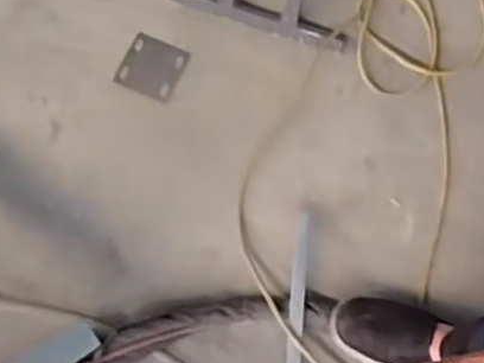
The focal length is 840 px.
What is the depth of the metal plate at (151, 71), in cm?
142.2
